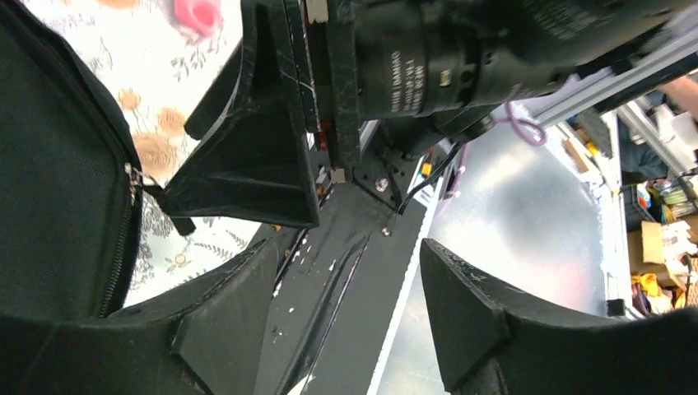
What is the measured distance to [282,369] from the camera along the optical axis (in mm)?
287

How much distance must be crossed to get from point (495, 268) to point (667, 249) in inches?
98.72

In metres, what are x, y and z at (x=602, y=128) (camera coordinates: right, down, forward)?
(0.590, -0.170, 0.822)

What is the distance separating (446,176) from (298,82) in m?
0.392

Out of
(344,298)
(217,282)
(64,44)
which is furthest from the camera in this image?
(344,298)

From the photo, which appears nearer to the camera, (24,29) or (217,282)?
(217,282)

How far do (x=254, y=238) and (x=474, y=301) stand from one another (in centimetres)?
26.1

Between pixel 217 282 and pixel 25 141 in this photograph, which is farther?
pixel 25 141

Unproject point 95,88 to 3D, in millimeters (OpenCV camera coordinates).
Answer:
(-137, -61, 188)

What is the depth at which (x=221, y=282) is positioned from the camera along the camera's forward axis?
93mm

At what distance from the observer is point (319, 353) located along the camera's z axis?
30.7 centimetres

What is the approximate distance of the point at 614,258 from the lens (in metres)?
0.649

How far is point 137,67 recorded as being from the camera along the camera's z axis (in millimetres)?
313

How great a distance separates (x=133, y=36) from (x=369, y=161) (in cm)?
26.0

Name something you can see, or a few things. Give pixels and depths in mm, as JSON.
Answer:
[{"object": "bag", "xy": [57, 189], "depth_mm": 166}]

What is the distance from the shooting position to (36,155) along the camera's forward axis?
0.167 m

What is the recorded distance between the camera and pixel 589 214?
66.4 cm

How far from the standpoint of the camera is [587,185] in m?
0.699
